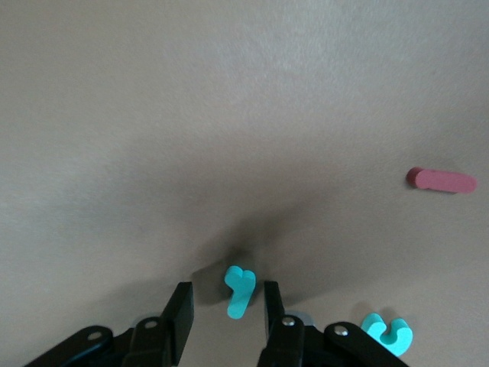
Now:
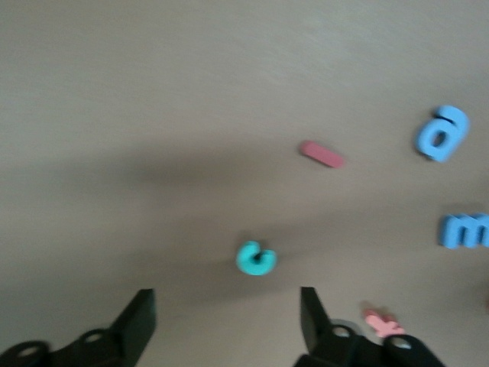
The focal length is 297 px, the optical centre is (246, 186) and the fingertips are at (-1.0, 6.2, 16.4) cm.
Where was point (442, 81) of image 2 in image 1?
out of view
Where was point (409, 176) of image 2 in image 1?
out of view
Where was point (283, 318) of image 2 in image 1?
out of view
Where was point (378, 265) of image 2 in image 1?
out of view
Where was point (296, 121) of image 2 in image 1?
[394, 148]
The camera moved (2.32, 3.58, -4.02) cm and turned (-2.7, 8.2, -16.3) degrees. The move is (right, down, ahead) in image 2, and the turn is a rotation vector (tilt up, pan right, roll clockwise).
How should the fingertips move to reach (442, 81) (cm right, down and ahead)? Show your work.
In image 1: out of view, so can't triangulate
Depth ≈ 19.0 cm
Right of the camera = (x - centre x) × depth / focal length = (442 - 246) × 19.0 / 297 = 12.5 cm
Down from the camera = (y - centre y) × depth / focal length = (81 - 186) × 19.0 / 297 = -6.7 cm
Offset = (right, down, depth) - fingertips = (12.5, -6.7, 19.0) - (-1.0, 6.2, 16.4) = (13.5, -12.9, 2.6) cm
Between the fingers? no
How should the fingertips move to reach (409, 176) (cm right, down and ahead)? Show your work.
In image 1: out of view, so can't triangulate
Depth ≈ 20.7 cm
Right of the camera = (x - centre x) × depth / focal length = (409 - 246) × 20.7 / 297 = 11.4 cm
Down from the camera = (y - centre y) × depth / focal length = (176 - 186) × 20.7 / 297 = -0.7 cm
Offset = (right, down, depth) - fingertips = (11.4, -0.7, 20.7) - (-1.0, 6.2, 16.4) = (12.4, -6.9, 4.3) cm
Between the fingers? no
